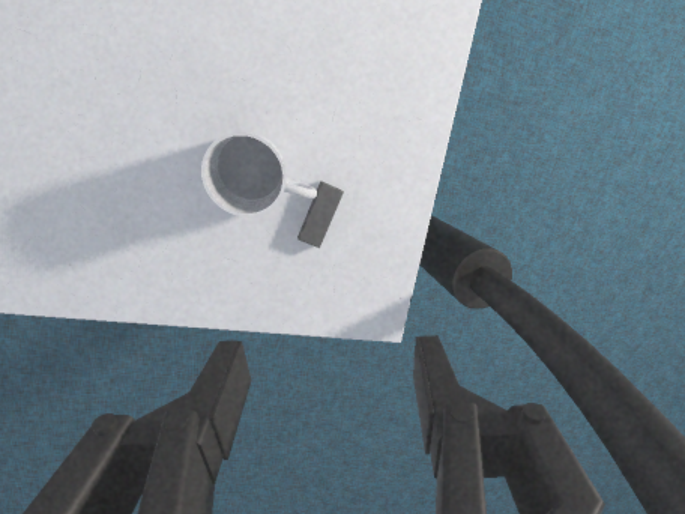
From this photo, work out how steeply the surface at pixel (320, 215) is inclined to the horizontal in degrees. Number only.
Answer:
0
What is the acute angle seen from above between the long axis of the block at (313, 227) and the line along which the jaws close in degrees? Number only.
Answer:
64
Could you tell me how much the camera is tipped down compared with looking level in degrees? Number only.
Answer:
72
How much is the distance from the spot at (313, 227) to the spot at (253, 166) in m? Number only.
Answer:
0.10
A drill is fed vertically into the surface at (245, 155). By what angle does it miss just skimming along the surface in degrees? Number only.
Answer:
90
